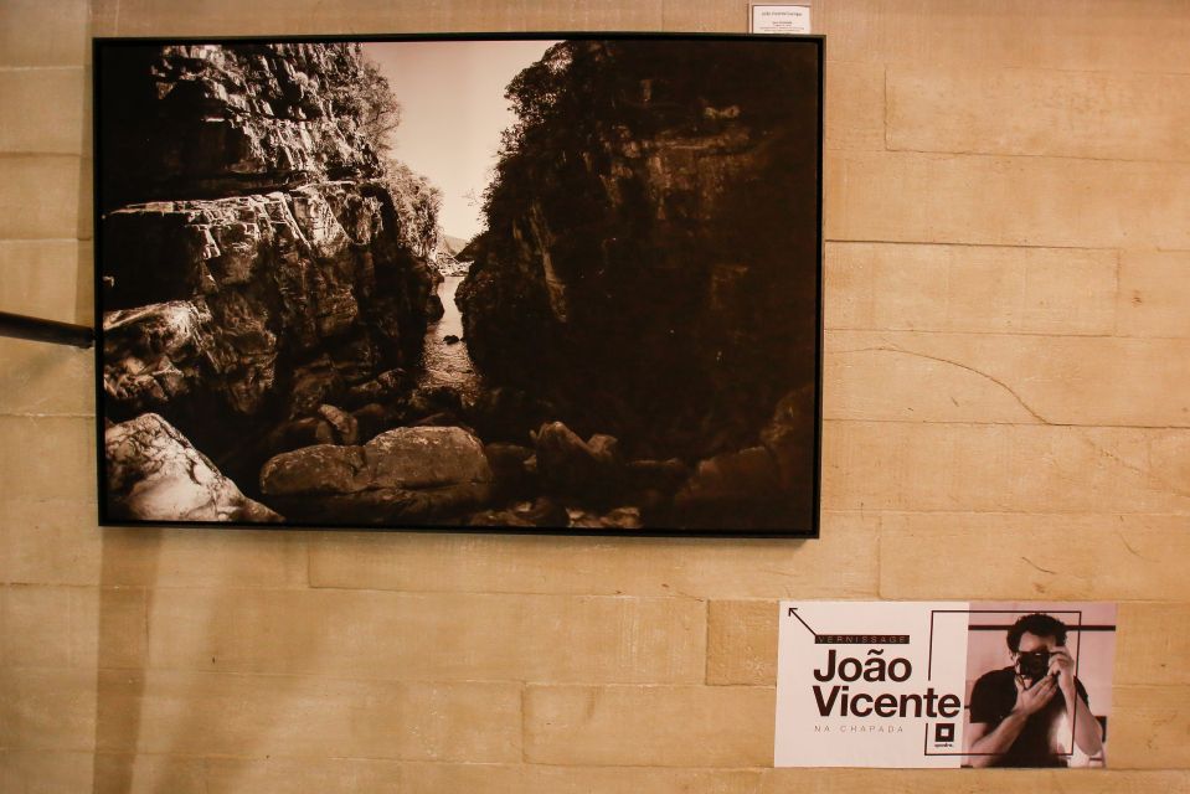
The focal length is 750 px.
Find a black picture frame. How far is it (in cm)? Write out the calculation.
Pixel: (559, 527)
Edges: (97, 259), (822, 319)
Size in pixels = √((822 − 97)² + (319 − 259)²) = 727 px
Physical size ≈ 91.1 cm
Distance = focal length × physical size / size in pixels = 750 × 91.1 / 727 = 94.0 cm
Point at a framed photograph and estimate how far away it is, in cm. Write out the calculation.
Pixel: (460, 282)
Edges: (98, 277), (818, 287)
Size in pixels = √((818 − 98)² + (287 − 277)²) = 720 px
Physical size ≈ 89.8 cm
Distance = focal length × physical size / size in pixels = 750 × 89.8 / 720 = 93.5 cm
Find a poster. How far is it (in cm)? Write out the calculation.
Pixel: (943, 684)
Edges: (777, 686), (1109, 681)
Size in pixels = √((1109 − 777)² + (686 − 681)²) = 332 px
Physical size ≈ 43.0 cm
Distance = focal length × physical size / size in pixels = 750 × 43.0 / 332 = 97.1 cm
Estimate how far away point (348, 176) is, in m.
0.93
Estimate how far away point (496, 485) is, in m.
0.93
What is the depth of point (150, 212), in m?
0.93
